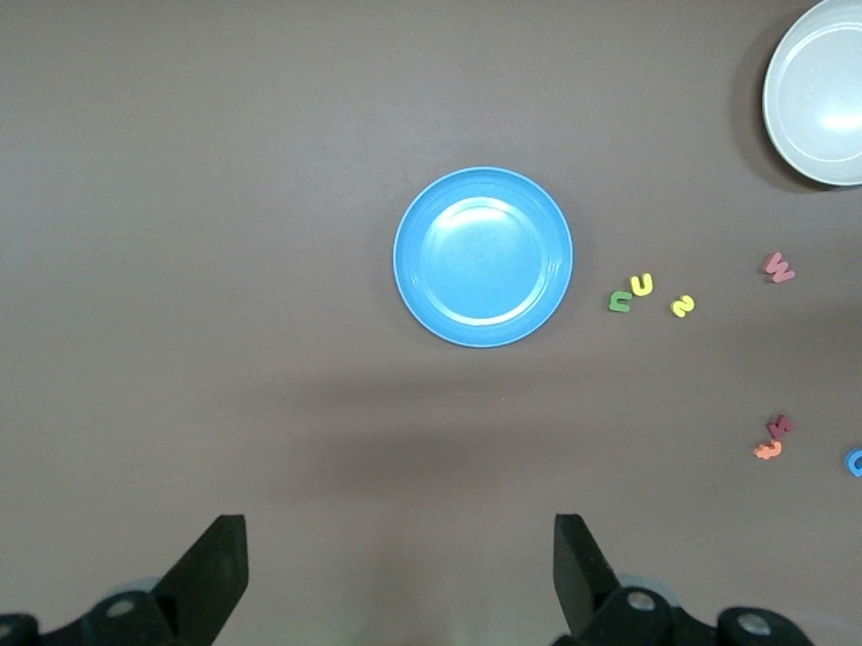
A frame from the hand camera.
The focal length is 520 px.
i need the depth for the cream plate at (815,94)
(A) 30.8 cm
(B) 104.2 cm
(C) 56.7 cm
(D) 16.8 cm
C
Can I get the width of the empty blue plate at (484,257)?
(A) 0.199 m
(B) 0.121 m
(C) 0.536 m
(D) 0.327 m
A
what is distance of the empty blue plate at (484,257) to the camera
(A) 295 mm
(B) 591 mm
B
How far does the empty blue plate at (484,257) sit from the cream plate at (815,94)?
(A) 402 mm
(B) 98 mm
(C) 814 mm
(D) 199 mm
A
